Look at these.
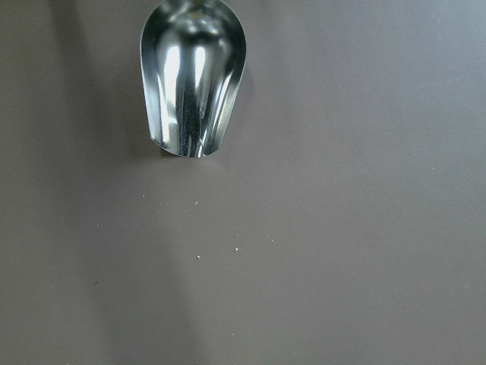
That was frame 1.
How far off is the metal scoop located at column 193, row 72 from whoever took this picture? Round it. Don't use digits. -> thirty-three centimetres
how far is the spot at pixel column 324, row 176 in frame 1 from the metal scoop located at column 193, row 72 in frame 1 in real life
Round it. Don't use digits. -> seventeen centimetres
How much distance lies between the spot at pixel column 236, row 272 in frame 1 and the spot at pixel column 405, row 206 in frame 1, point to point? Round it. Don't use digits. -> nineteen centimetres
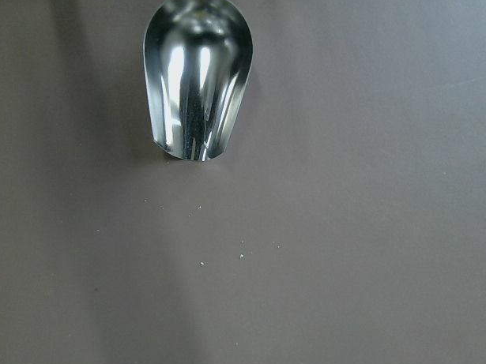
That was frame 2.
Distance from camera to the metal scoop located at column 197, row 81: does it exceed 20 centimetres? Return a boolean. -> true
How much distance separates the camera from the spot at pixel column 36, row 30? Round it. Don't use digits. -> thirty-six centimetres
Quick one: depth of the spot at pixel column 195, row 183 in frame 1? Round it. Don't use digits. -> thirty-six centimetres
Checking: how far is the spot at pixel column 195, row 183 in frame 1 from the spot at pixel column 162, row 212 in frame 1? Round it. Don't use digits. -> four centimetres
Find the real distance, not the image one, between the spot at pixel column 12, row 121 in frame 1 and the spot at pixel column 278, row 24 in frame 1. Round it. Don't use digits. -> twenty-nine centimetres
